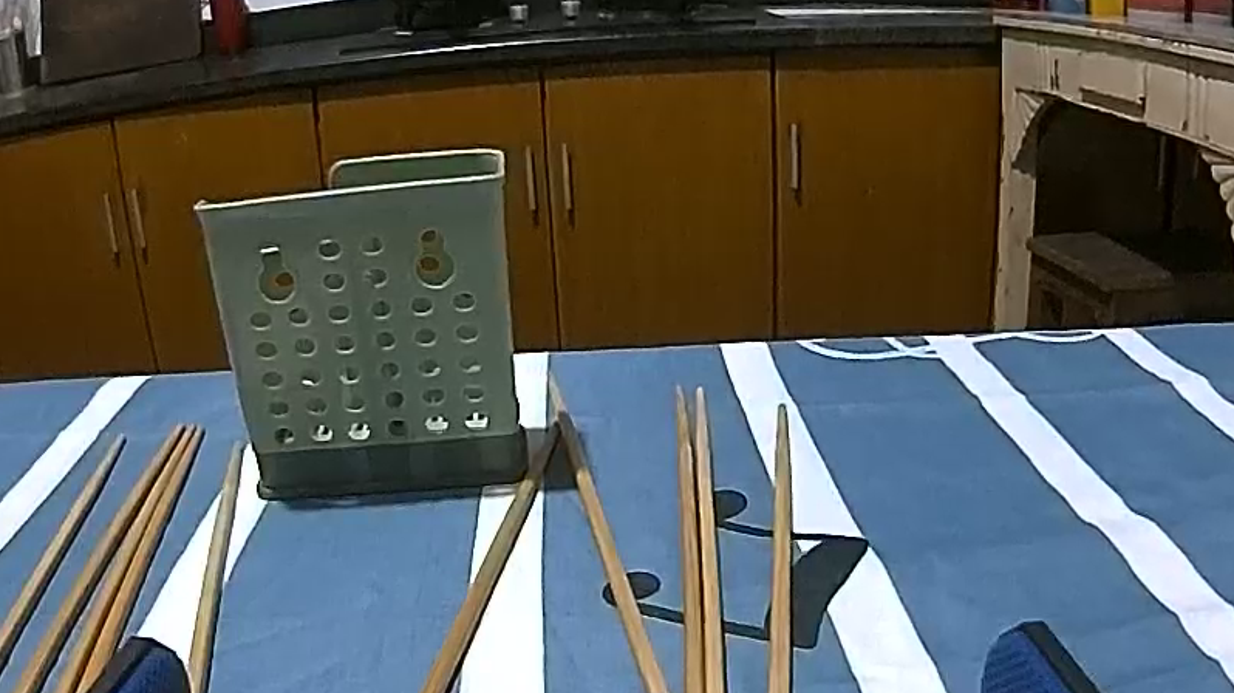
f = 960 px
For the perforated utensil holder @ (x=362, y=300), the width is 0.13 m.
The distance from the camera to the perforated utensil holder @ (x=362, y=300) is 0.39 m.
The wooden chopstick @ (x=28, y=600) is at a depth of 0.34 m.
